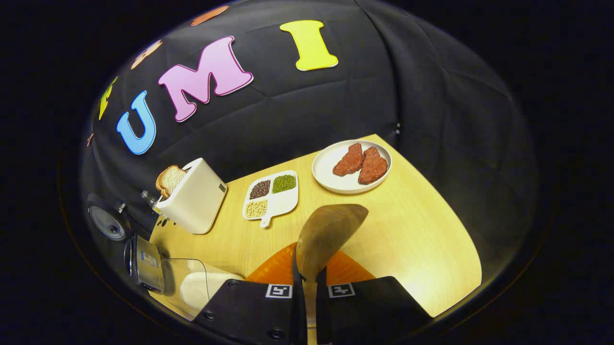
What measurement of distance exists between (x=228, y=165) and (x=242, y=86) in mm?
372

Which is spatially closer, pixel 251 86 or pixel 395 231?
pixel 395 231

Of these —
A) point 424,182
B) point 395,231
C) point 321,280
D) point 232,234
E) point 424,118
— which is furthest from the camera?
point 424,118

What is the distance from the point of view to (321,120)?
570 millimetres

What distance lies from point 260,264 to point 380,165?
347mm

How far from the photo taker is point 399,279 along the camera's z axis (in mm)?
146

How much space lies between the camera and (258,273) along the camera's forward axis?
0.079 meters

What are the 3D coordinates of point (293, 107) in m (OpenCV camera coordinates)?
(-0.052, -0.289, 0.516)

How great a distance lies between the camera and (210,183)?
41.7 cm

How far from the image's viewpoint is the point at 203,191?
0.378 metres

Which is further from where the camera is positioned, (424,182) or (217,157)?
(217,157)

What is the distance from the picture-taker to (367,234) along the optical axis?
23.3 cm

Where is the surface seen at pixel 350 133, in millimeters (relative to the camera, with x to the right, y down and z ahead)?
(185, -212, 633)

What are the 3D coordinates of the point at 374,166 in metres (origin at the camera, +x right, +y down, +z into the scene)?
(0.151, -0.024, 0.327)

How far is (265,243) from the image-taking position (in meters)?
0.281

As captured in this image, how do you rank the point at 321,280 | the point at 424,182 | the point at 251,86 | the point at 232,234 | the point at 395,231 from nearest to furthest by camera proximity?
1. the point at 321,280
2. the point at 395,231
3. the point at 424,182
4. the point at 232,234
5. the point at 251,86

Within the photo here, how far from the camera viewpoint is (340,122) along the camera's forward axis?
59.1 centimetres

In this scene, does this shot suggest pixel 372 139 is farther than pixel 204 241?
Yes

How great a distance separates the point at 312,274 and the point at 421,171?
838 mm

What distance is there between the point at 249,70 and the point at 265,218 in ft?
1.786

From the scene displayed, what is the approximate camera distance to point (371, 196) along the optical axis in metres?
0.294

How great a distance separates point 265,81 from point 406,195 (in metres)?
0.570

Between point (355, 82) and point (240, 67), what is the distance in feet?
1.452
